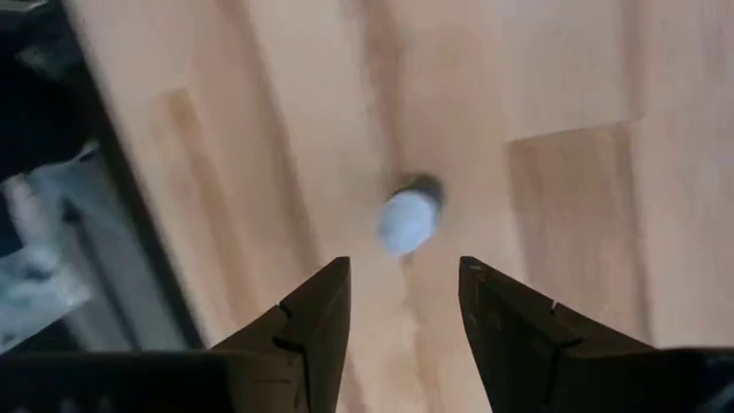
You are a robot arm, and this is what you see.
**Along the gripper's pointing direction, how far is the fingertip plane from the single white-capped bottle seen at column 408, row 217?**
13 mm

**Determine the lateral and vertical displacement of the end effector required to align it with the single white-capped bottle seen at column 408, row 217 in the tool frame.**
1 mm right; 12 mm up

